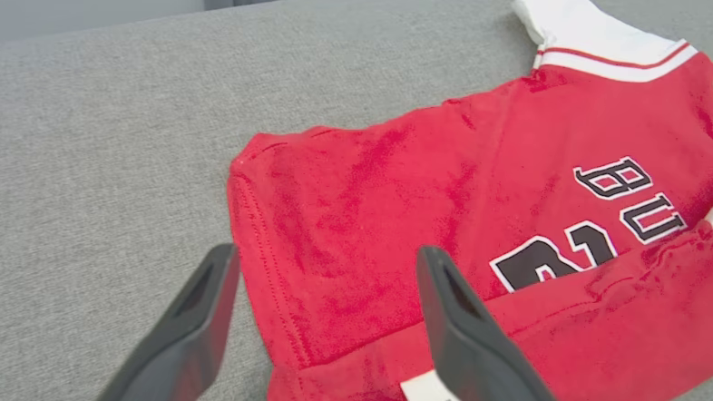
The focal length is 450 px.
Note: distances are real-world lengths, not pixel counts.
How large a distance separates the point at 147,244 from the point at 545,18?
0.340 meters

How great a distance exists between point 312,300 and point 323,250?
0.089 ft

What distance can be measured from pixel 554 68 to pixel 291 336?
27.0 centimetres

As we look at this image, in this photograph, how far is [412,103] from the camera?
314 mm

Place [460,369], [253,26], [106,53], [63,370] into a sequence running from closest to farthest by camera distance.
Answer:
1. [460,369]
2. [63,370]
3. [106,53]
4. [253,26]

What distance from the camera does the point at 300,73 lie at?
310mm

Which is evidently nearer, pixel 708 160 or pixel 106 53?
pixel 106 53

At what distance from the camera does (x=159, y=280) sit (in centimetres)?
21.7

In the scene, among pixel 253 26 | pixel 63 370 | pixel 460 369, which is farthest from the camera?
pixel 253 26

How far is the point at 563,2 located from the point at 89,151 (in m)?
0.388

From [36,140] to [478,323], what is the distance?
27.0cm

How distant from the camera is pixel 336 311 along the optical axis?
0.738 feet

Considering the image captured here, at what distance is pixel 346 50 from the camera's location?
0.334m

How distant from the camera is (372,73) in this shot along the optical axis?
32.4 centimetres

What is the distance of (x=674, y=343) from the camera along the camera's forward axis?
0.253 meters

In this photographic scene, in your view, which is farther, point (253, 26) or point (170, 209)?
point (253, 26)

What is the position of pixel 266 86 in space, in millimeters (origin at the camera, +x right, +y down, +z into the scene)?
(-60, -76, 297)

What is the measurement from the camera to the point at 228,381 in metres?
0.201

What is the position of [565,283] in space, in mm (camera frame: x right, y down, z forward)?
(114, 46, 248)

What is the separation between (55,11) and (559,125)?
59.3 centimetres

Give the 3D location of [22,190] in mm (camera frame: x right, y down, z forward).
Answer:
(-183, -7, 226)

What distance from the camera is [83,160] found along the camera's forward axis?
0.242 m

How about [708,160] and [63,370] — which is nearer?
[63,370]
